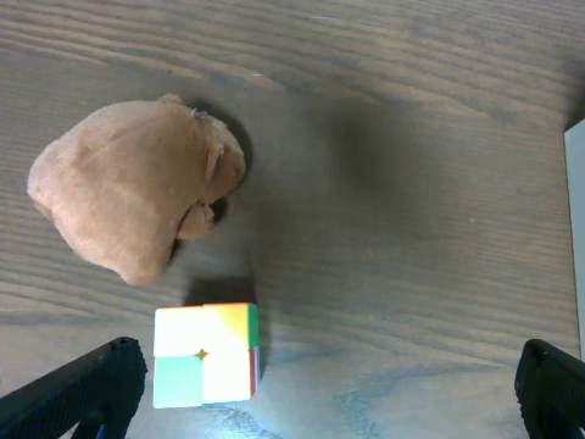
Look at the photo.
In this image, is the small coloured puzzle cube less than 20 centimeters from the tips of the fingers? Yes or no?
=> Yes
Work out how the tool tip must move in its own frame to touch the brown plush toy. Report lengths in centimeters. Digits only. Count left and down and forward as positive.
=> [9, -1, 11]
